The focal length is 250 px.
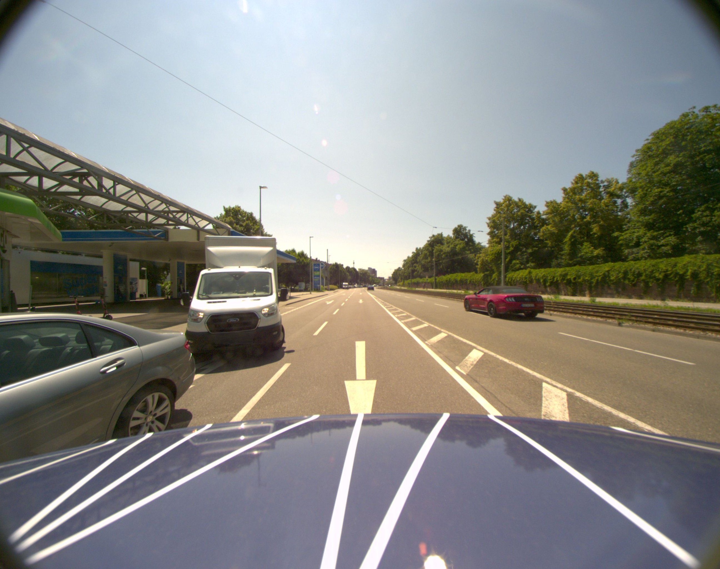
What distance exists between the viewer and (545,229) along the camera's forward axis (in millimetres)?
33180

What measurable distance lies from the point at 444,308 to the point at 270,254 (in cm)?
1241

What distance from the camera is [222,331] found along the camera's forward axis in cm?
509

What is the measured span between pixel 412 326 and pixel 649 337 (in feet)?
22.6

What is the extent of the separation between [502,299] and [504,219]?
30.7 meters

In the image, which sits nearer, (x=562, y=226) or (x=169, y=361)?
(x=169, y=361)

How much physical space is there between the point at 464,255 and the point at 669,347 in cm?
6220

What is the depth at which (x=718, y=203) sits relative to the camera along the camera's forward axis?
1690 cm

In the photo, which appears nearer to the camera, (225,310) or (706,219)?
(225,310)

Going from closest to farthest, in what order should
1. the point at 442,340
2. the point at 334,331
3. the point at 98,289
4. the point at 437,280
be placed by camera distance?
1. the point at 442,340
2. the point at 334,331
3. the point at 98,289
4. the point at 437,280

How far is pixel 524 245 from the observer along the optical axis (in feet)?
120

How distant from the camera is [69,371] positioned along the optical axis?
1975 mm

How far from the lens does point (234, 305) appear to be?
5.62m

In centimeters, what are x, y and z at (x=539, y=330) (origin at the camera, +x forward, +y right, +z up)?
(869, 612, -148)

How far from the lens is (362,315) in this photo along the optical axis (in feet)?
45.5

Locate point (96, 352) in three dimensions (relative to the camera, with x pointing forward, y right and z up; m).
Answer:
(2.20, -2.30, -0.56)

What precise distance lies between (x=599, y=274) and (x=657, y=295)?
13.8 ft

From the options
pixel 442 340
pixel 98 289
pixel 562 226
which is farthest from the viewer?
pixel 562 226

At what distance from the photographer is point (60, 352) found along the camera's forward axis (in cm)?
205

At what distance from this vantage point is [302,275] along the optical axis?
65615 mm

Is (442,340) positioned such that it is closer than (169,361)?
No

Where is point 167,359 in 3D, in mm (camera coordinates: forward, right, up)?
(2859, -2197, -809)

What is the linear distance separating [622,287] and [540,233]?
15.0 metres
